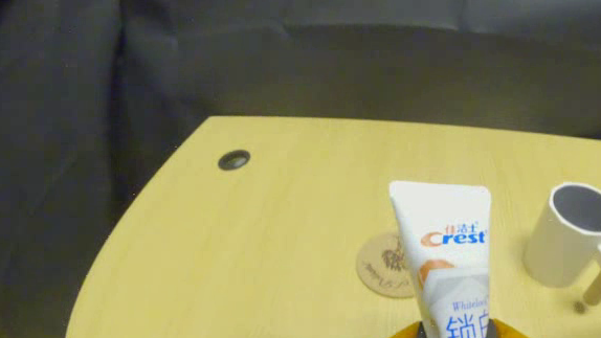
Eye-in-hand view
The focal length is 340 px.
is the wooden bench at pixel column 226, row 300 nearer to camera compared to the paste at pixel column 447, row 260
No.

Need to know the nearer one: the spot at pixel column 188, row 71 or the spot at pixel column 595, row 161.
The spot at pixel column 595, row 161.

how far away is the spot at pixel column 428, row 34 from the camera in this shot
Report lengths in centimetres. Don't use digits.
Fifty-five centimetres.

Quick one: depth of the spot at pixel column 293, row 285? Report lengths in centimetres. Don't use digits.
Thirty-seven centimetres.

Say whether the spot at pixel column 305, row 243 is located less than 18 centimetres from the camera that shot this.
No.

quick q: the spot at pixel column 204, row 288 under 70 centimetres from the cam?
Yes.

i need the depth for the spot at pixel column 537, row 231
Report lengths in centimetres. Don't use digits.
Twenty-seven centimetres.

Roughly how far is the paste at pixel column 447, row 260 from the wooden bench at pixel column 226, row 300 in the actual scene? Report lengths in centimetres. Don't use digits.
Thirty-three centimetres.

